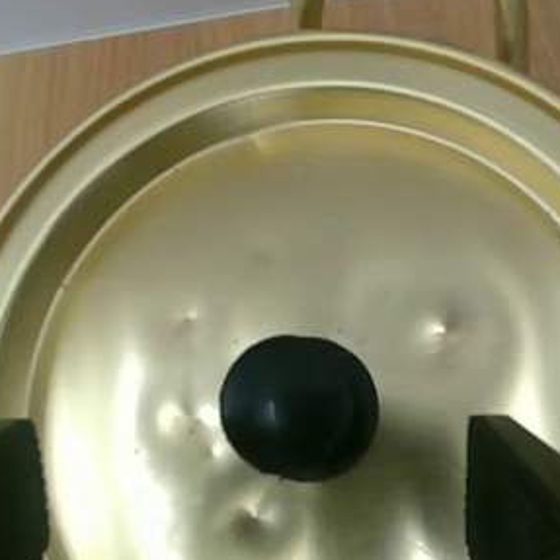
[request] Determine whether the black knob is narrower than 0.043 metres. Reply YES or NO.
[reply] YES
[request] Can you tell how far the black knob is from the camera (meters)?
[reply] Maybe 0.131 metres.
